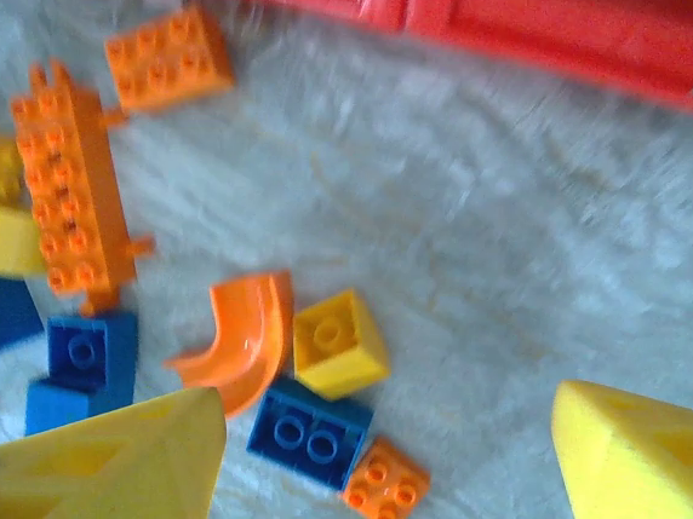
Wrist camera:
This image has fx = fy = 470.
Turn this photo 90° to the right: does the orange brick seen at column 170, row 62 end up above or below the yellow lego seen at column 339, row 349?
above
Which way, right or left, should the view swing so the shot moves off the blue lego seen at column 310, row 434 and onto the orange brick seen at column 170, row 62?
left
